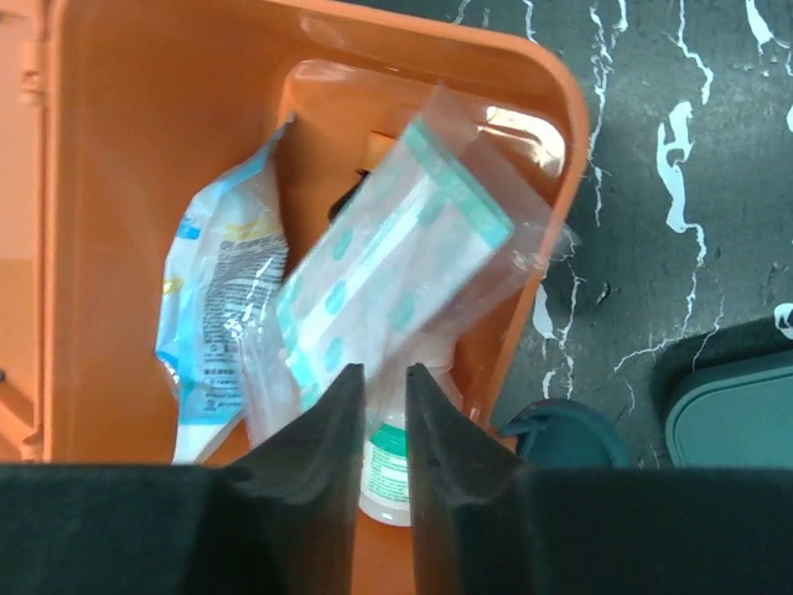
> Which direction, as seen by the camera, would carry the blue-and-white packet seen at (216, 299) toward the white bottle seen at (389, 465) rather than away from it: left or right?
Right.
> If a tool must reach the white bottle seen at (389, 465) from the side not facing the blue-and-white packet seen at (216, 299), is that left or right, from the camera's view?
Right.
